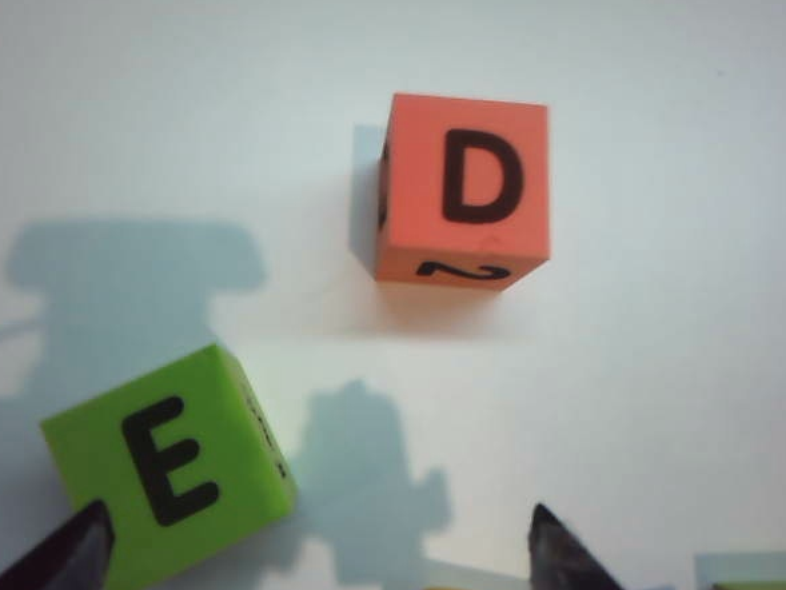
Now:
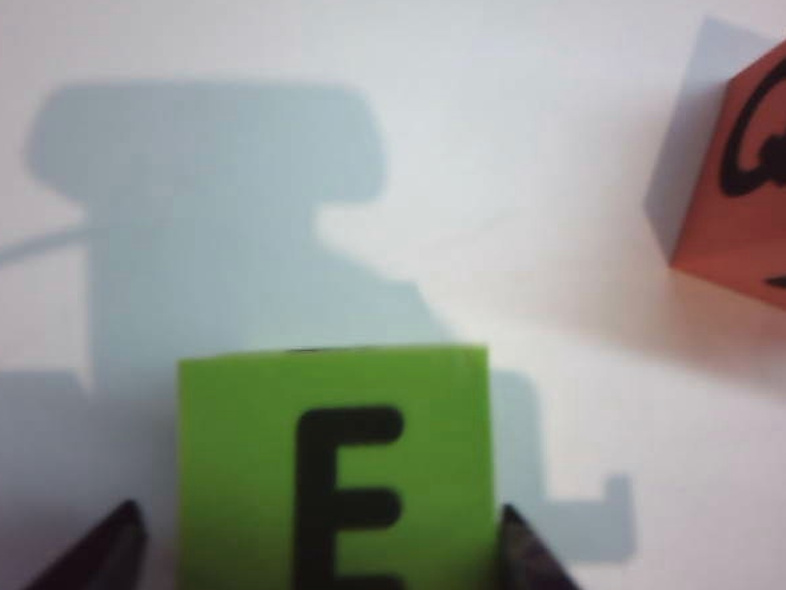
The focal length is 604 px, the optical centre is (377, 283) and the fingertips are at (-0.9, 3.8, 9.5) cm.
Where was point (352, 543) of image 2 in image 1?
[178, 475]
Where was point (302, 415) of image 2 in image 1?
[122, 422]
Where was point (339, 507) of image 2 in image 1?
[162, 460]
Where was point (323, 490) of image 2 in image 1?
[150, 455]
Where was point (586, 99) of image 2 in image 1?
[297, 191]
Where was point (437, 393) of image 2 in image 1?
[197, 380]
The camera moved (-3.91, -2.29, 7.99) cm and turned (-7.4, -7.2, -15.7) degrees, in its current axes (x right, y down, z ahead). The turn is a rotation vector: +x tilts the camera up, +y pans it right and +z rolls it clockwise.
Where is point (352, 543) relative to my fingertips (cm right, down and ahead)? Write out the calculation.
In image 1: (178, 475)
Lens distortion: small
Without the rotation = (178, 475) rotated by (7.4, 7.2, 15.7) degrees = (231, 341)
Shift in y = 341 - 543 = -202 px
Pixels from centre = 341 - 283 = 58 px
Depth = (focal length * move down - pixels from centre * move ahead) / shift = (604 * (-2.29) - 58 * 7.99) / (-202) = (-1383.16 - 463.42) / (-202) = -1846.58 / (-202) = 9.1 cm
Right of the camera = (x - centre x) * depth / focal length = (352 - 377) * 9.1 / 604 = -0.4 cm
Down from the camera = (y - centre y) * depth / focal length = (543 - 283) * 9.1 / 604 = 3.9 cm
Offset = (right, down, depth) - fingertips = (-0.4, 3.9, 9.1) - (-0.9, 3.8, 9.5) = (0.5, 0.1, -0.4) cm
Is that point where the fingertips would close? yes
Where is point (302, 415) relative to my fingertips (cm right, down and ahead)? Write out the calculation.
In image 1: (122, 422)
Lens distortion: small
Without the rotation = (122, 422) rotated by (7.4, 7.2, 15.7) degrees = (194, 279)
Shift in y = 279 - 415 = -136 px
Pixels from centre = 279 - 283 = -4 px
Depth = (focal length * move down - pixels from centre * move ahead) / shift = (604 * (-2.29) - (-4) * 7.99) / (-136) = (-1383.16 - (-31.96)) / (-136) = -1351.2 / (-136) = 9.9 cm
Right of the camera = (x - centre x) * depth / focal length = (302 - 377) * 9.9 / 604 = -1.2 cm
Down from the camera = (y - centre y) * depth / focal length = (415 - 283) * 9.9 / 604 = 2.2 cm
Offset = (right, down, depth) - fingertips = (-1.2, 2.2, 9.9) - (-0.9, 3.8, 9.5) = (-0.3, -1.6, 0.4) cm
Is that point where the fingertips would close? maybe
